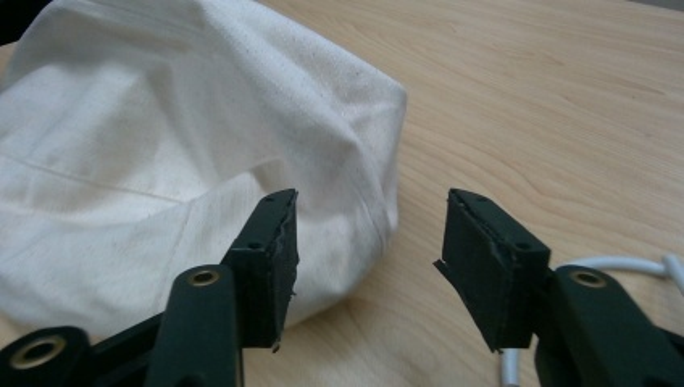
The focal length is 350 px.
Point 341,247 appears at a camera distance of 11 cm.
Point 421,189 sits 20 cm from the camera.
Of point 575,289 and point 400,266, the lower depth value goes to point 575,289.
